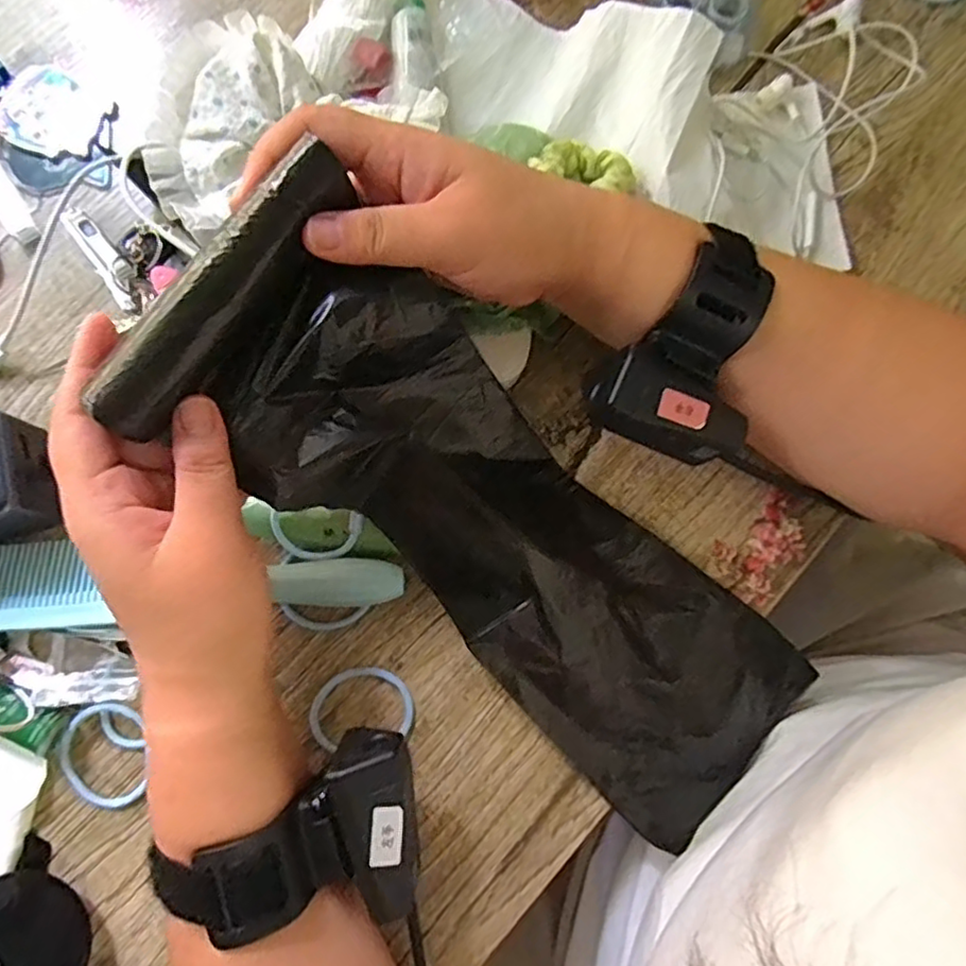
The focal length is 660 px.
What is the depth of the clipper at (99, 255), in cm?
36.3
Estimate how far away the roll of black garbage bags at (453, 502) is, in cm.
29.9
